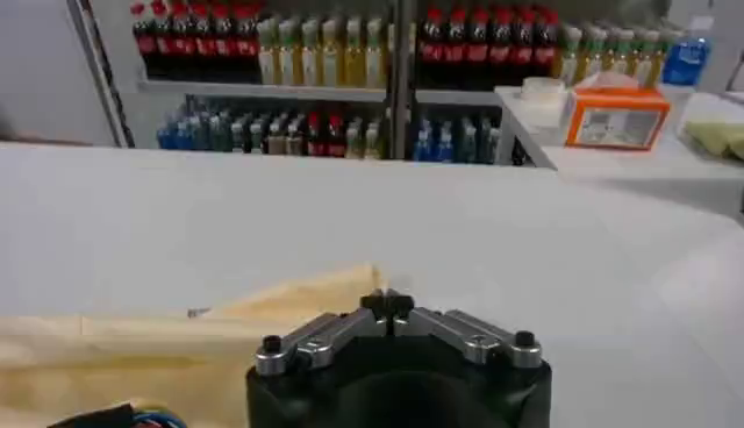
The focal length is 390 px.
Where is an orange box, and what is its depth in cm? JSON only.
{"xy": [613, 118], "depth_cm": 65.5}
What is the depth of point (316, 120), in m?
1.389
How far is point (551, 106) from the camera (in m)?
0.931
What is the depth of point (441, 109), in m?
1.480
